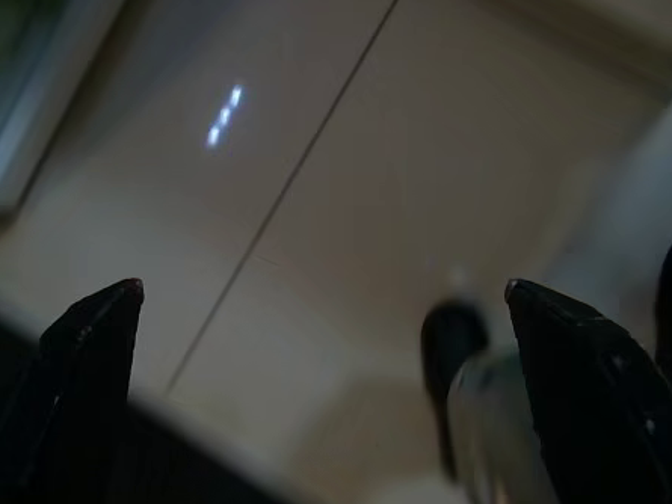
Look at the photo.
### Who's closer to the camera, point (234, 371) or point (15, 441)? Answer in a sentence.
Of point (234, 371) and point (15, 441), the lower depth value goes to point (15, 441).

### Compared with point (17, 207), is point (574, 329) closer to the camera? Reply YES or NO.
YES

### What depth does the camera see point (177, 302) at? Answer in a sentence.
From the look of it, point (177, 302) is 680 millimeters from the camera.

